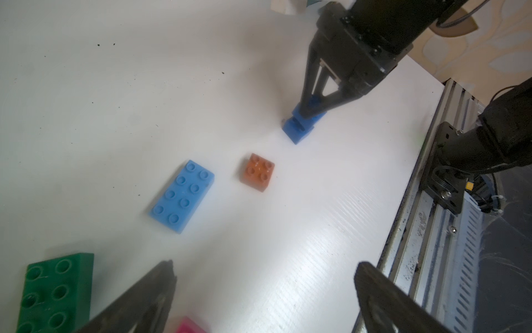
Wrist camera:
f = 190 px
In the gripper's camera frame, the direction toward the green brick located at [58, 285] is down.
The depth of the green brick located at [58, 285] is 13 centimetres.
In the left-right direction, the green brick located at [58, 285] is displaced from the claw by 15 centimetres to the left.
